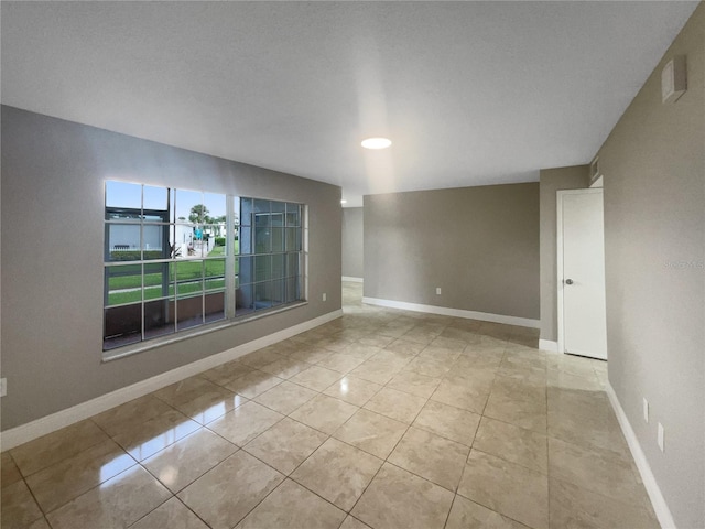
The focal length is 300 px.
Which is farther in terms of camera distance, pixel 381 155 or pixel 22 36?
pixel 381 155

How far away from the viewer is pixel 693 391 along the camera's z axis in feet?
4.08

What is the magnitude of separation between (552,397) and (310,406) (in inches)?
87.6

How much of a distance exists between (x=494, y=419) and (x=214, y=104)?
319 cm

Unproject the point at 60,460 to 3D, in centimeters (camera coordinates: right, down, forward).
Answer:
(-192, 128, 195)

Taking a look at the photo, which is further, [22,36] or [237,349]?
[237,349]

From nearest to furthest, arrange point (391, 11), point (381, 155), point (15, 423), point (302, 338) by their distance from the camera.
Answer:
1. point (391, 11)
2. point (15, 423)
3. point (381, 155)
4. point (302, 338)

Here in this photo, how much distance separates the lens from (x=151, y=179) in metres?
2.79

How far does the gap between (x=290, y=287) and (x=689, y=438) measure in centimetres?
427

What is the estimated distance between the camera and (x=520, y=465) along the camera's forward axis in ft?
6.24

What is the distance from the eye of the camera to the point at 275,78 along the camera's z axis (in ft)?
5.72

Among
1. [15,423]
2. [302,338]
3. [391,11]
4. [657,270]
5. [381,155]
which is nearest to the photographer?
[391,11]

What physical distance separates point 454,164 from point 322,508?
12.1 feet

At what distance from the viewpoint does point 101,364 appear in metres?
2.49

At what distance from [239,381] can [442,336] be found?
114 inches

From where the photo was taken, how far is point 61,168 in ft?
7.40

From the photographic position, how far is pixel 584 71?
5.49 ft

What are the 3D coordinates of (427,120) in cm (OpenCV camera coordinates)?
(60, -114, 235)

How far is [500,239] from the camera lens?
5.16m

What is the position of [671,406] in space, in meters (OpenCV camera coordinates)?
(1.57, 0.70, 1.46)

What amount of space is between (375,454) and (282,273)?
312 cm

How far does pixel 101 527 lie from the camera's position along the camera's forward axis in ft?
4.85

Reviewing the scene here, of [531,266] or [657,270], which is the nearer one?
[657,270]
